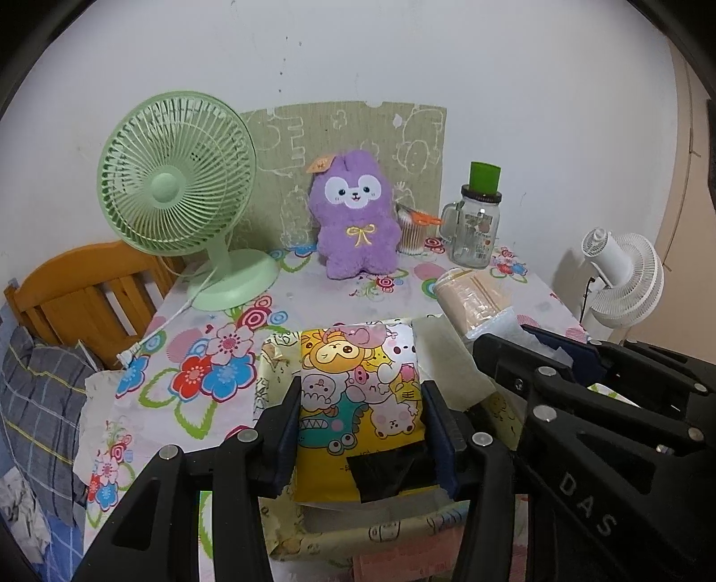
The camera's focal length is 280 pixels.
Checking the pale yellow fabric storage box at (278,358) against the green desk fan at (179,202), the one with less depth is the pale yellow fabric storage box.
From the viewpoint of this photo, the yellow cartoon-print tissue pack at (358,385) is 104 millimeters away.
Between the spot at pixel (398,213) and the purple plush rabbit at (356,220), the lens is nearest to the purple plush rabbit at (356,220).
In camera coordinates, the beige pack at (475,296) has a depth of 136 millimeters.
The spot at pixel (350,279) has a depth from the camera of 445 millimeters.
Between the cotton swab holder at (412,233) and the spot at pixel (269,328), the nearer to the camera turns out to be the spot at pixel (269,328).
